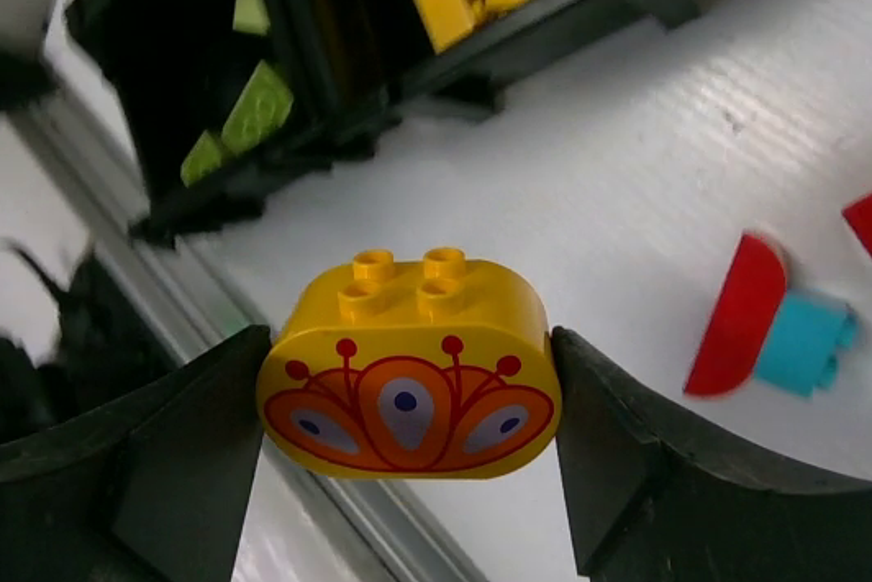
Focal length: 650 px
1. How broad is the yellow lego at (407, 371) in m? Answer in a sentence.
Measured across, the yellow lego at (407, 371) comes to 0.056 meters.
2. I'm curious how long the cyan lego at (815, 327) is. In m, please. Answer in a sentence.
Judging from the image, the cyan lego at (815, 327) is about 0.033 meters long.
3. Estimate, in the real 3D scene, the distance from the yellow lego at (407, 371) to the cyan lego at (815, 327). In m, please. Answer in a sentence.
The distance from the yellow lego at (407, 371) to the cyan lego at (815, 327) is 0.156 meters.
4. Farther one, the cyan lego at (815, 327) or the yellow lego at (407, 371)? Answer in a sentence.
Comparing the cyan lego at (815, 327) with the yellow lego at (407, 371), the object at greater depth is the cyan lego.
